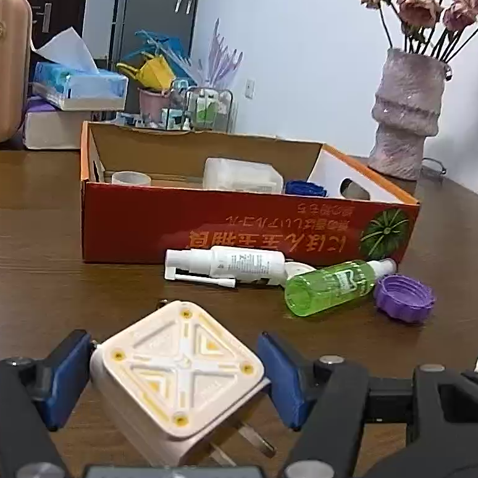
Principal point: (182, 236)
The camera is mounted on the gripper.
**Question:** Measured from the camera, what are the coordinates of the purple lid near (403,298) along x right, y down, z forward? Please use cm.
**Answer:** (18.8, 6.0, 34.8)

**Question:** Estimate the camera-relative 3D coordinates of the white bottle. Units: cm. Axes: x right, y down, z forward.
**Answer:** (3.8, 3.0, 36.3)

